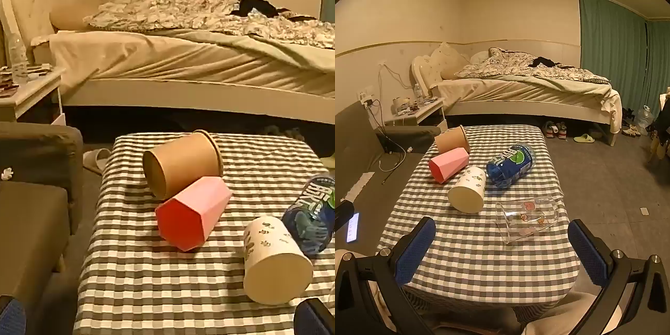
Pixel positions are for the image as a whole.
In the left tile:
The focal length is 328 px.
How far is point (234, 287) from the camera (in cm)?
34.2
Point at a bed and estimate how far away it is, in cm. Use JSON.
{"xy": [224, 66], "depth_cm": 137.6}
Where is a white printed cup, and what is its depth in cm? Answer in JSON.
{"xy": [275, 260], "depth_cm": 29.3}
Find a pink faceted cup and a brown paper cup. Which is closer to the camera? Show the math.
Pink faceted cup: pixel (195, 212), depth ≈ 35.2 cm
Brown paper cup: pixel (182, 161), depth ≈ 42.7 cm
Comparison: 35.2 < 42.7
Closer: pink faceted cup
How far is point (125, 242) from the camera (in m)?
0.39
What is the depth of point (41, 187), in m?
0.85
